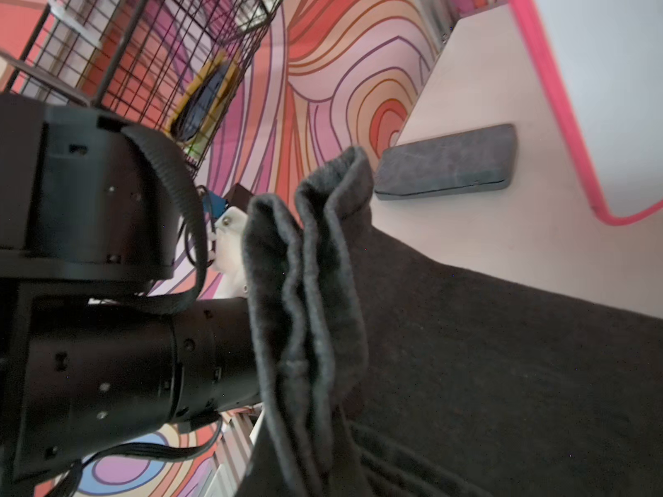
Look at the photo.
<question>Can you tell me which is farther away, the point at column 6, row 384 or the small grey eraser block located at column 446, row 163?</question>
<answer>That's the small grey eraser block located at column 446, row 163.</answer>
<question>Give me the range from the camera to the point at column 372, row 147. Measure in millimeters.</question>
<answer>Estimated at 502mm.</answer>
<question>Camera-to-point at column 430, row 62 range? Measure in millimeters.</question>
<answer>Around 513mm.</answer>
